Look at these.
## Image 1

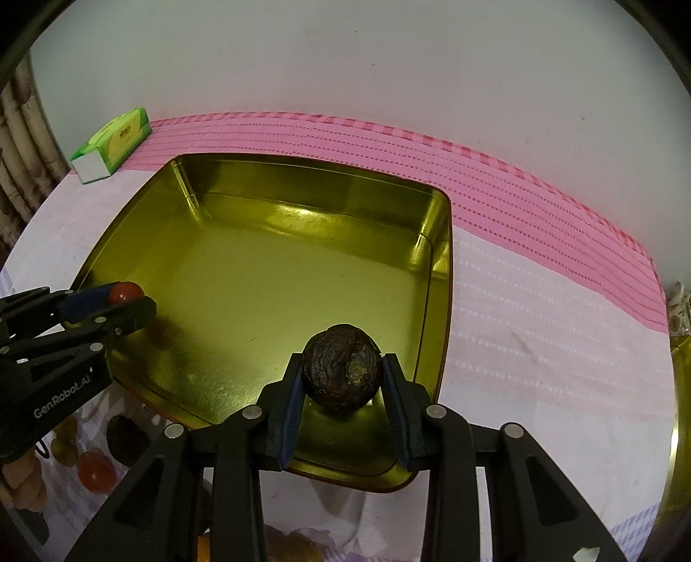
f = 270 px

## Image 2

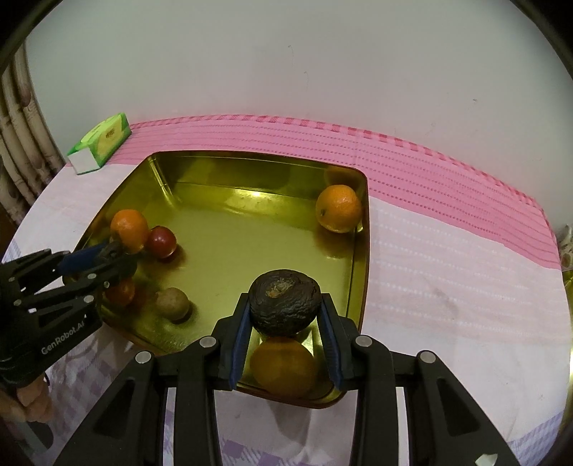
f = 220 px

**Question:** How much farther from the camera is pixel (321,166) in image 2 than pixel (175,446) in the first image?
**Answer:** 125mm.

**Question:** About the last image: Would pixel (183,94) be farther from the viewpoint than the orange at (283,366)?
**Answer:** Yes.

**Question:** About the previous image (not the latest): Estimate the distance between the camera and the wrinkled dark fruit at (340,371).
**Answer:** 100mm.

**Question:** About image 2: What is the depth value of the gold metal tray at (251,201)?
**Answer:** 221mm.

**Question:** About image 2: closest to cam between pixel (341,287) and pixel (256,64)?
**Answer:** Pixel (341,287).

